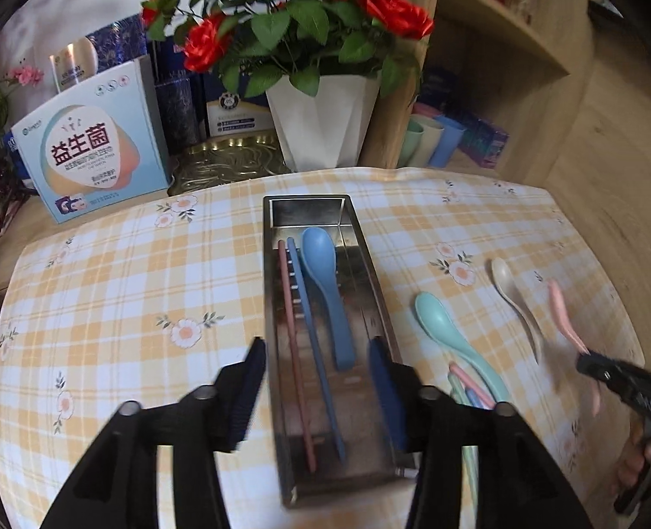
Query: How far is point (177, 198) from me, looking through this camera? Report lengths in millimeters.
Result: About 330 mm from the camera.
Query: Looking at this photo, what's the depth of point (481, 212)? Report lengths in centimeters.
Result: 39.3 cm.
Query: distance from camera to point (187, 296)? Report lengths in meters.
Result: About 0.237 m.
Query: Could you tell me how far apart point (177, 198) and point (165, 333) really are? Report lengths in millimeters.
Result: approx 210 mm
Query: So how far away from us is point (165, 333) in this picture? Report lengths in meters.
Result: It's 0.209 m away.
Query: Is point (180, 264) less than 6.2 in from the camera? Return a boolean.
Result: False
